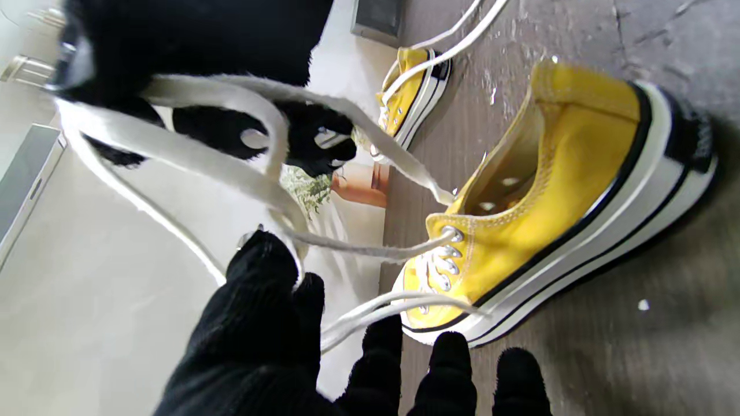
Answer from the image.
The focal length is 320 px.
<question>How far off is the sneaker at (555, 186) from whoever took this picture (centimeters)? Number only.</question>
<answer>10.7</answer>
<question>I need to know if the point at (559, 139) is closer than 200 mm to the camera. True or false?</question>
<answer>true</answer>
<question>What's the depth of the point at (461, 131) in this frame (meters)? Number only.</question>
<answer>0.304</answer>
